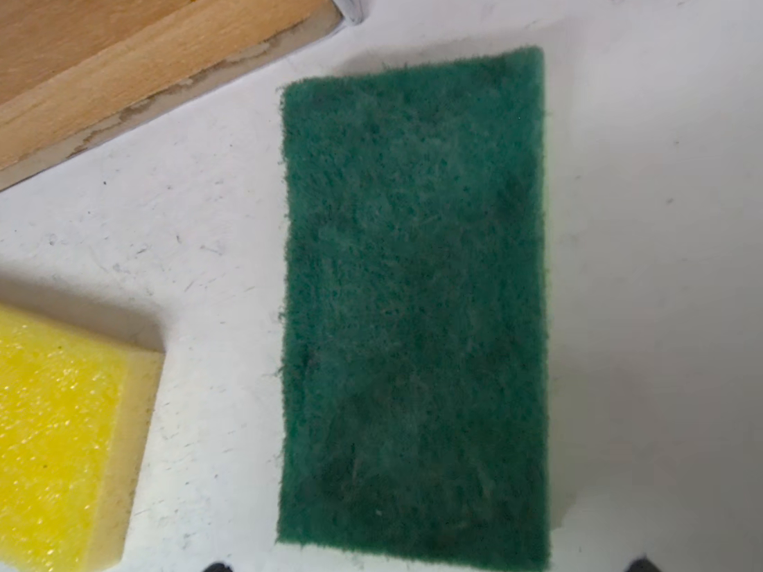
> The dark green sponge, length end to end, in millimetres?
116 mm
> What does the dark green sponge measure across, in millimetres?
69 mm
